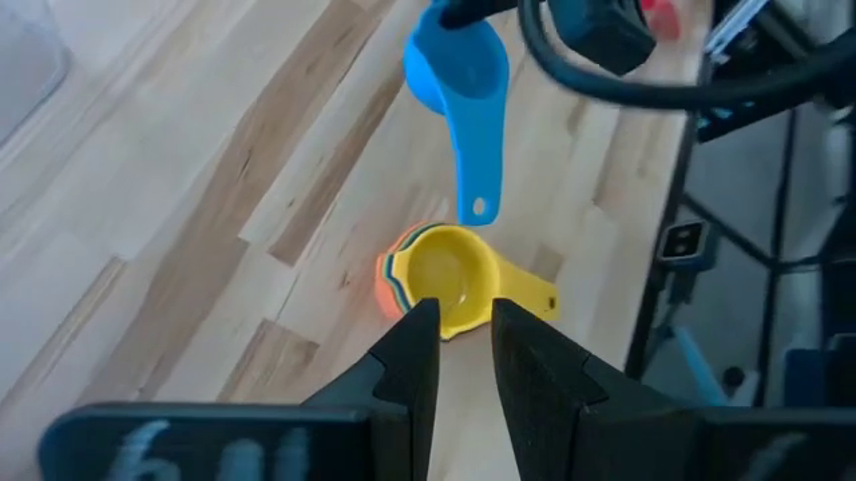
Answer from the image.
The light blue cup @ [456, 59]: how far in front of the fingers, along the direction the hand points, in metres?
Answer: Approx. 0.178 m.
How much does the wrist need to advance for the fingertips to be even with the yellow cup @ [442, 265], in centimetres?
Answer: Roughly 19.5 cm ahead of the tips.
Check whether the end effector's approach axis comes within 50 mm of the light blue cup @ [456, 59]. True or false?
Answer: False
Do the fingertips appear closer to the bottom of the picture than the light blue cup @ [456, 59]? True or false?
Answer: True.
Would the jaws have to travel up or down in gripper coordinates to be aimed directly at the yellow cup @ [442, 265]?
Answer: It's down.
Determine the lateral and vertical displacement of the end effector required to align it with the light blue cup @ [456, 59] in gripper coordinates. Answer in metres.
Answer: Go 0.005 m right and 0.071 m up.
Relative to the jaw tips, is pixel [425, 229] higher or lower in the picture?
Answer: In the picture, pixel [425, 229] appears higher than the jaw tips.
